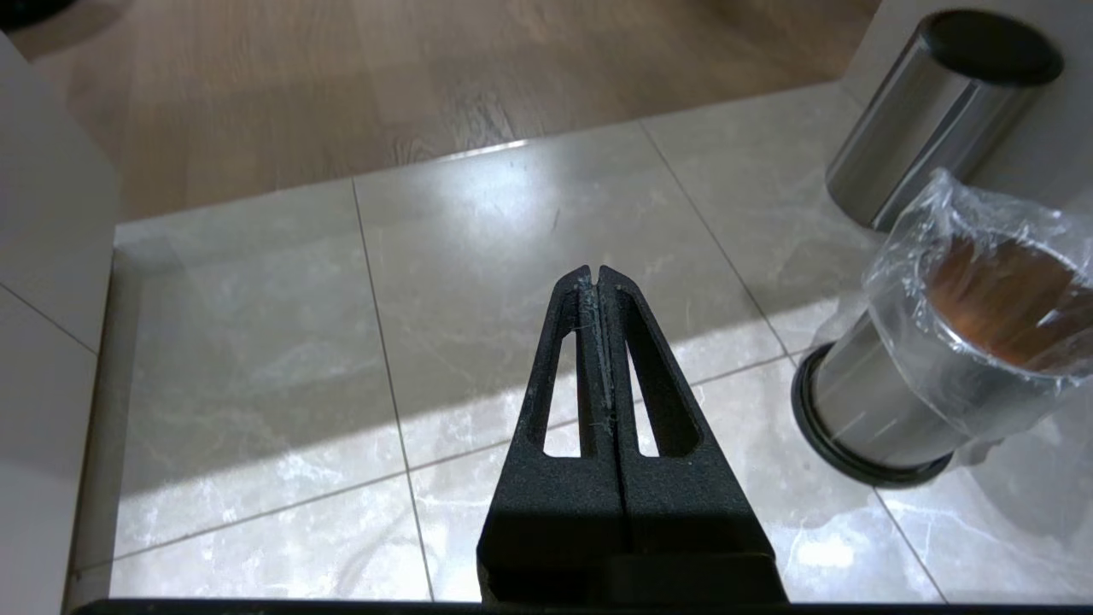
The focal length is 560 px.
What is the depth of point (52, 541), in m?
0.596
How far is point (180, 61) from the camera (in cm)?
134.5
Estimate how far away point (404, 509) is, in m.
0.741
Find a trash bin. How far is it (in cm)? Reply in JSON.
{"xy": [977, 62], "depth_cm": 80.2}
